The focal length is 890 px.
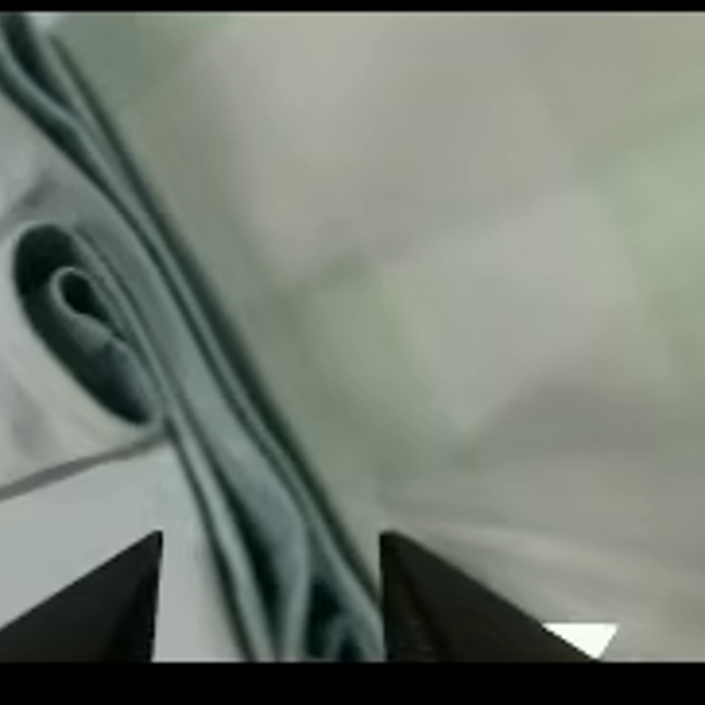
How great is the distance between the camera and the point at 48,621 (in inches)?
5.39

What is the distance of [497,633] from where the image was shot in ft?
0.47

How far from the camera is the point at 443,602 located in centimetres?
15.8

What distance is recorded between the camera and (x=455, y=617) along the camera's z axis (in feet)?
0.50

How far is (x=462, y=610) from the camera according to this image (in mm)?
153

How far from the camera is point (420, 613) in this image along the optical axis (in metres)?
0.16

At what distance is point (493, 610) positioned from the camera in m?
0.15

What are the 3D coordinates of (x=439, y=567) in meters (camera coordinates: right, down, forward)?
(0.017, 0.042, 0.173)

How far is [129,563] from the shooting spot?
0.17 metres

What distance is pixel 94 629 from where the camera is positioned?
0.14 metres
